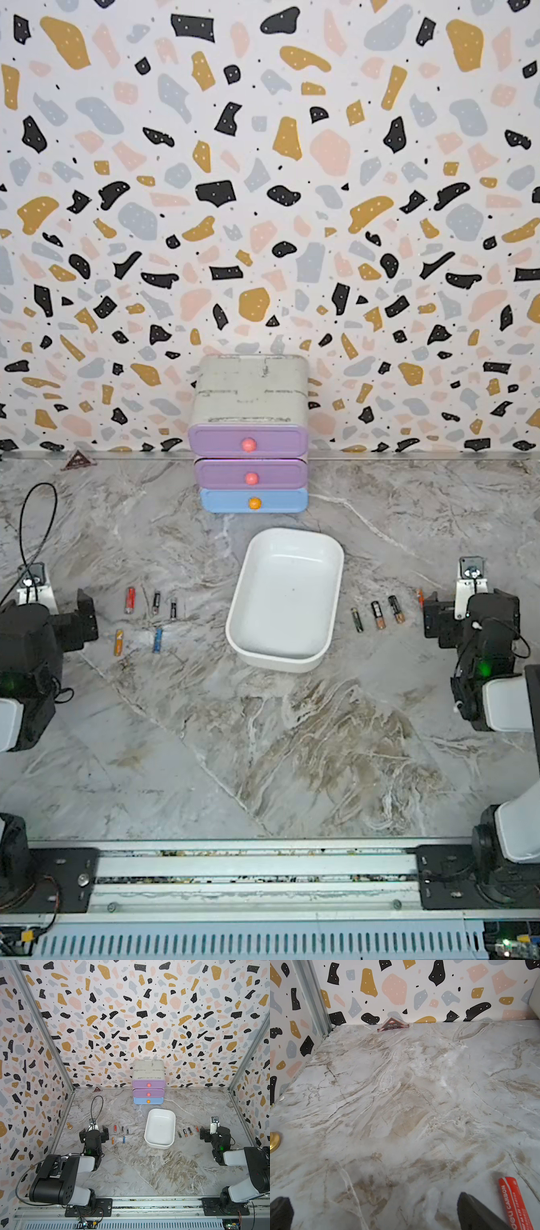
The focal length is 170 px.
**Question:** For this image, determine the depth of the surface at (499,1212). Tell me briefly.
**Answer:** The distance between the lens and the surface at (499,1212) is 0.162 m.

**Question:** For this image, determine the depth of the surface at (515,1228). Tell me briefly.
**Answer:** The distance between the lens and the surface at (515,1228) is 0.147 m.

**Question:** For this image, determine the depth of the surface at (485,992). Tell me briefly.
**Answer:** The distance between the lens and the surface at (485,992) is 0.407 m.

